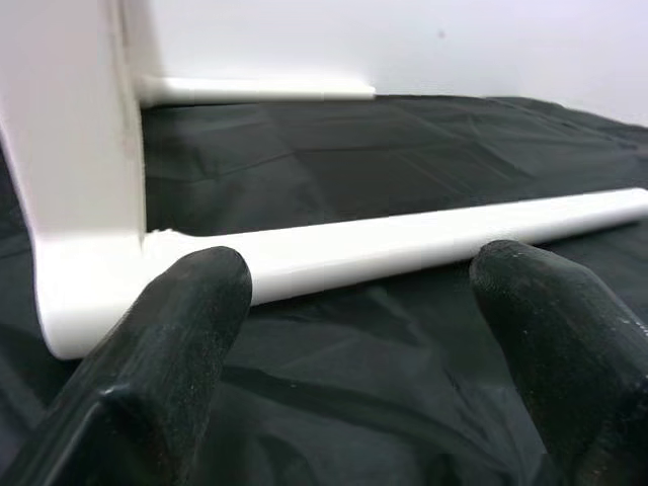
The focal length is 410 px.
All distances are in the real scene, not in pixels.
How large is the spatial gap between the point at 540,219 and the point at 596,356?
0.814ft

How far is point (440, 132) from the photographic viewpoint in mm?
547

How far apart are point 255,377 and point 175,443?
4.03 inches

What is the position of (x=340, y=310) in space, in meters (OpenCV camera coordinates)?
(0.006, 0.034, 0.201)

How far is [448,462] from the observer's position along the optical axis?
5.71 inches

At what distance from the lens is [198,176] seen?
0.348 metres

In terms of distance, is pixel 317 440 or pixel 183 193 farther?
pixel 183 193

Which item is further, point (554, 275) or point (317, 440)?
point (317, 440)

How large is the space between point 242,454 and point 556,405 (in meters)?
0.103

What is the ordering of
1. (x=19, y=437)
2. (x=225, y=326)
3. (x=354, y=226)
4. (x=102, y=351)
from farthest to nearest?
(x=354, y=226) > (x=19, y=437) > (x=225, y=326) > (x=102, y=351)

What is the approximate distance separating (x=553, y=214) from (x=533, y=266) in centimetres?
24.1

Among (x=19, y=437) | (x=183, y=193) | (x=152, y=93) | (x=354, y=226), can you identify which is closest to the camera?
(x=19, y=437)

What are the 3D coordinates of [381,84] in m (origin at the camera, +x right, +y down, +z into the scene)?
(0.095, -0.282, 0.745)

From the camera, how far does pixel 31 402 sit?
5.56 inches

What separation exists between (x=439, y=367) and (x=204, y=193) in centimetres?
22.0

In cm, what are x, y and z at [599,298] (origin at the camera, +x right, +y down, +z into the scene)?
(4.4, 0.9, 6.7)

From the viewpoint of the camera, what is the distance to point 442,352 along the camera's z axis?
0.181m

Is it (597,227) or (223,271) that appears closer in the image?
(223,271)

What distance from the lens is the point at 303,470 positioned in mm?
134

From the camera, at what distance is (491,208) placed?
282mm

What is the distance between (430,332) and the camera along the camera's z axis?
192 mm

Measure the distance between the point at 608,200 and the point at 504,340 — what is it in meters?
0.293

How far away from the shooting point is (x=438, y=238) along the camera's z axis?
0.800 ft
